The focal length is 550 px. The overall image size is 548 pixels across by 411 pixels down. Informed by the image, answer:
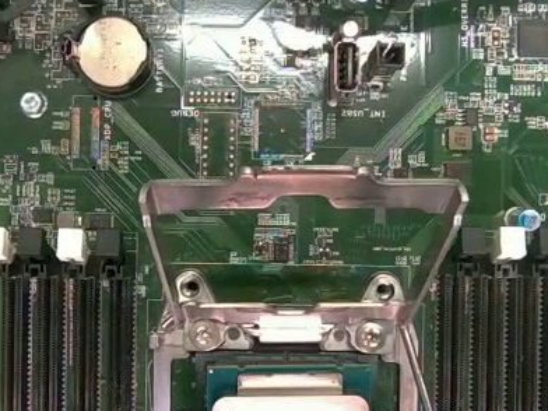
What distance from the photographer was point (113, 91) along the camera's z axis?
15.9cm

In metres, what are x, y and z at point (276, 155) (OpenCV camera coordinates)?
(0.001, -0.014, 0.163)

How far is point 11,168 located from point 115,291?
47 millimetres

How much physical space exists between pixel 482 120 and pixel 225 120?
76 millimetres

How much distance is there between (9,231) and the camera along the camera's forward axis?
0.522ft

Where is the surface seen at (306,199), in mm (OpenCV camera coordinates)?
(10, -2, 162)

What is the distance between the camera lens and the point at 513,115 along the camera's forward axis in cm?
16.5

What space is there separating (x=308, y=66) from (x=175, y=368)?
9.6 centimetres

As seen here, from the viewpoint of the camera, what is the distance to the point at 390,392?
15.8cm

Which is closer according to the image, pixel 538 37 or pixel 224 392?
pixel 224 392

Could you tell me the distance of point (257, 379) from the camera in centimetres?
14.6

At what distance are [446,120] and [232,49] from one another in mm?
66

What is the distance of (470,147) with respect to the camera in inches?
6.39

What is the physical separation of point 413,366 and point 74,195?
0.361ft

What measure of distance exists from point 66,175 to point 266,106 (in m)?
0.062

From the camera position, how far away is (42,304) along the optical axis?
155mm

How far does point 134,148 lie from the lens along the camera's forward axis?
0.161 m

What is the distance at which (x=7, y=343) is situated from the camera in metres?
0.155

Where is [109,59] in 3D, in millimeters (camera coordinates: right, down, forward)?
(-47, -41, 157)
